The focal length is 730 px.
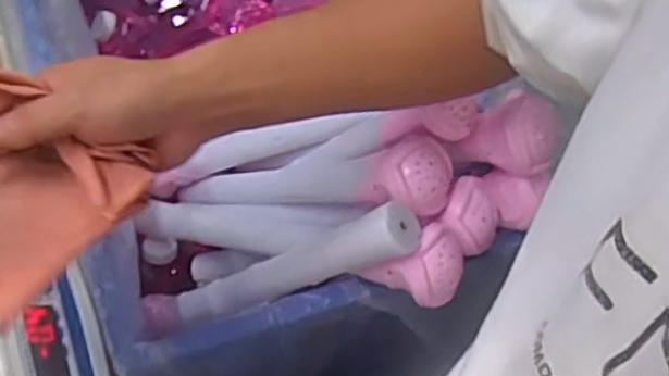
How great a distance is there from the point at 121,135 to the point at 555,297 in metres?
0.222

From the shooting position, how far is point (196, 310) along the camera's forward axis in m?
0.587

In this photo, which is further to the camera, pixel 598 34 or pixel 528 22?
pixel 528 22

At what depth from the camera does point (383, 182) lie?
49.5cm

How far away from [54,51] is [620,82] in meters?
0.467

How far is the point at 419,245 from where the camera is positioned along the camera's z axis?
476 millimetres

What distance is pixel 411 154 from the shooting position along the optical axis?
48.7 centimetres

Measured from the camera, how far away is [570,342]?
307 millimetres

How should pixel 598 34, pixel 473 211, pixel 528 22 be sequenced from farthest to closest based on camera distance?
pixel 473 211 > pixel 528 22 > pixel 598 34

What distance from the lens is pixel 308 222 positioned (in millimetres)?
573

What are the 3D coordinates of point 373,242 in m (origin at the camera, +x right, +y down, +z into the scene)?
(0.023, 0.035, 0.468)

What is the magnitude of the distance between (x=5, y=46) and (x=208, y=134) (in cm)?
41.7

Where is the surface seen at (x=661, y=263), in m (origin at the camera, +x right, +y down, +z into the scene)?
(0.107, 0.025, 0.259)

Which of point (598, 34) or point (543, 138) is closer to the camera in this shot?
point (598, 34)

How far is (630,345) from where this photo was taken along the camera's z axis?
27.3 centimetres

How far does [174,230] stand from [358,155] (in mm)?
191

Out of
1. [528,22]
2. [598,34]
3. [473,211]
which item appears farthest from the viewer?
[473,211]

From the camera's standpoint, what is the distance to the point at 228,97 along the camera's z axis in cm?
39.2

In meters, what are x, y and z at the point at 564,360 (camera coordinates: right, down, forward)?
(0.090, 0.069, 0.309)

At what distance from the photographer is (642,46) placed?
27.7 centimetres

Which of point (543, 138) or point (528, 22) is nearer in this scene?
point (528, 22)

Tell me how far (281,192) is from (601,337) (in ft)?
1.197

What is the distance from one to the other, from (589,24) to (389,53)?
5.03 inches
